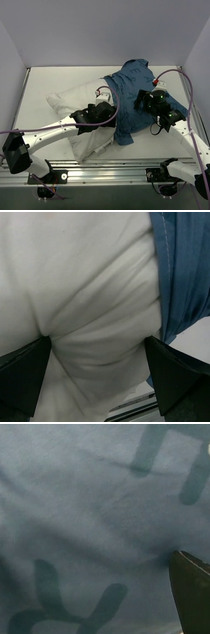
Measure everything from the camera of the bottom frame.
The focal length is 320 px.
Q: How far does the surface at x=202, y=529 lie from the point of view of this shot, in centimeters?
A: 14.6
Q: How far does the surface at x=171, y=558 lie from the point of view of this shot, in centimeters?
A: 14.4
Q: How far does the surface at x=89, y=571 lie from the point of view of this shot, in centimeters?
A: 15.3
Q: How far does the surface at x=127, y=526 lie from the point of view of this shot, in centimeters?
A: 14.4
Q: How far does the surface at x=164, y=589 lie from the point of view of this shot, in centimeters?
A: 16.1
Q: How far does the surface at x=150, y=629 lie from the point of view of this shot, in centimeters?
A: 17.4
